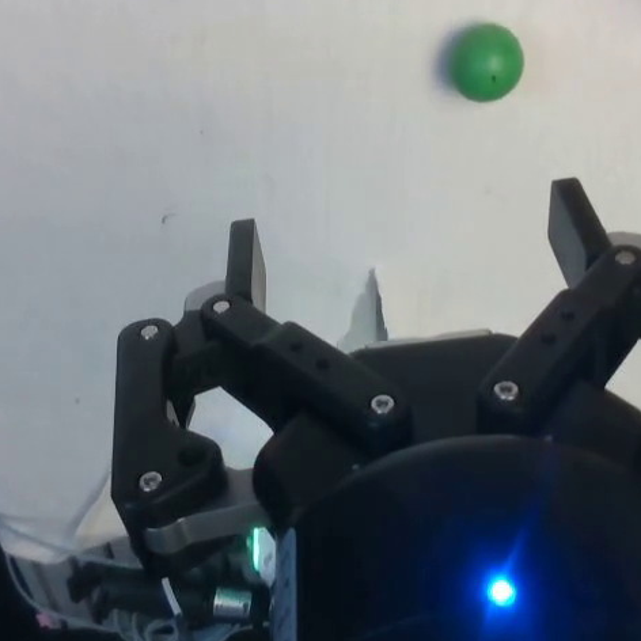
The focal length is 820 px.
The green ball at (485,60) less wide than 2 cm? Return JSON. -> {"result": false}
